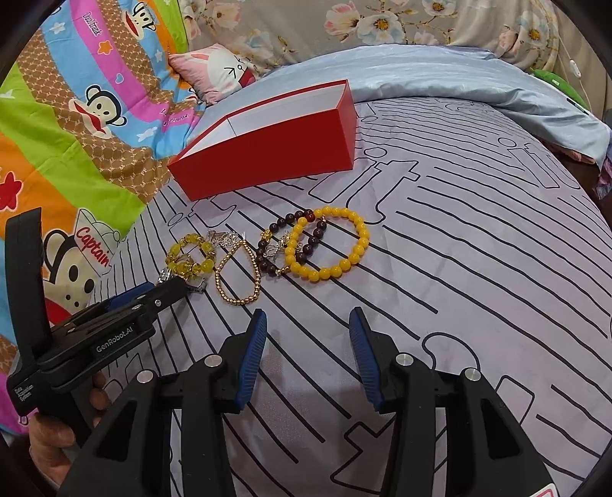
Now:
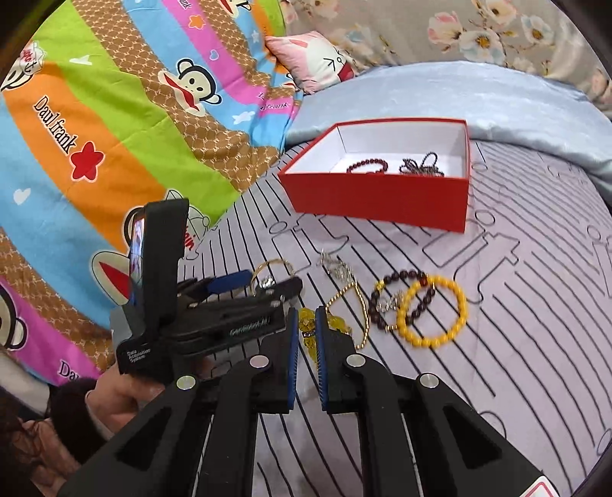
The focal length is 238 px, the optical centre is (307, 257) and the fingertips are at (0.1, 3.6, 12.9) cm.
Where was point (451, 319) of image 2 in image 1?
[351, 244]
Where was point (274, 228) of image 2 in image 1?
[171, 220]
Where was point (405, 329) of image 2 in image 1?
[297, 265]
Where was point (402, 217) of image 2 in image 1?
[286, 172]
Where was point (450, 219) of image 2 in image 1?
[334, 159]
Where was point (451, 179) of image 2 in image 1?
[319, 113]
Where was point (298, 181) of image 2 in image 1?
[185, 166]
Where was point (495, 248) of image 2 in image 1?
[390, 172]
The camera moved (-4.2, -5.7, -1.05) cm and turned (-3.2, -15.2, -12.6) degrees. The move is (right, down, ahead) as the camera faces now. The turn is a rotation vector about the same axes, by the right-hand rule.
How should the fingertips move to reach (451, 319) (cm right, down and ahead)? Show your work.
Same point in image 1: (351, 244)
Lens distortion: too large to triangulate
Estimated depth ~ 16.3 cm
Right of the camera ~ 11.8 cm
Down from the camera ~ 5.1 cm
From the fingertips = (right, down, depth) - fingertips = (11.8, 5.1, 16.3) - (0.1, 3.6, 12.9) = (11.7, 1.5, 3.4) cm
Between the fingers? no
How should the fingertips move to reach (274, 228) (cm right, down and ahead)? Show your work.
Same point in image 1: (171, 220)
Lens distortion: too large to triangulate
Estimated depth ~ 33.0 cm
Right of the camera = (x - centre x) * depth / focal length = (274 - 307) * 33.0 / 238 = -4.6 cm
Down from the camera = (y - centre y) * depth / focal length = (228 - 257) * 33.0 / 238 = -4.0 cm
From the fingertips = (right, down, depth) - fingertips = (-4.6, -4.0, 33.0) - (0.1, 3.6, 12.9) = (-4.7, -7.6, 20.1) cm
Between the fingers? no
